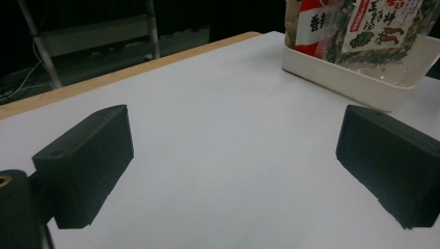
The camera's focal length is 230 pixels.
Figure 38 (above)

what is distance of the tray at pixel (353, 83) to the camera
0.369 m.
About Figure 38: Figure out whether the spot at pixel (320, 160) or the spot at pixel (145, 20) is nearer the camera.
The spot at pixel (320, 160).
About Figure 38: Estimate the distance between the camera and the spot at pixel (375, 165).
0.077 m.
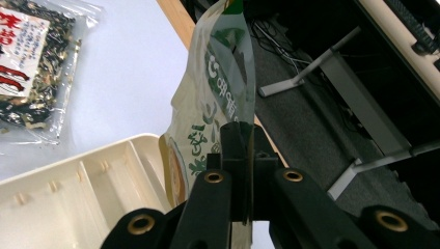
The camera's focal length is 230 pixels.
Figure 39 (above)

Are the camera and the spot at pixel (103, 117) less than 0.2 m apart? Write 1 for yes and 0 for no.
0
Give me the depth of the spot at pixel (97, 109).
0.292 m.
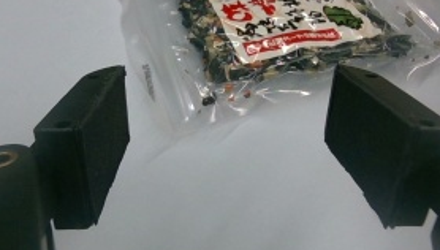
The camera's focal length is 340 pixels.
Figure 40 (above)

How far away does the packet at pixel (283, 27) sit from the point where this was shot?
0.267 m.
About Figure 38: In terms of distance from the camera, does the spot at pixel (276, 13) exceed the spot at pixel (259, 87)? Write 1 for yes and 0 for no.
1
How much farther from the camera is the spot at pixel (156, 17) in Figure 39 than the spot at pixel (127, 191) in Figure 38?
0.191 m.
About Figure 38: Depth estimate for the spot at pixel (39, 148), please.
0.260 m.
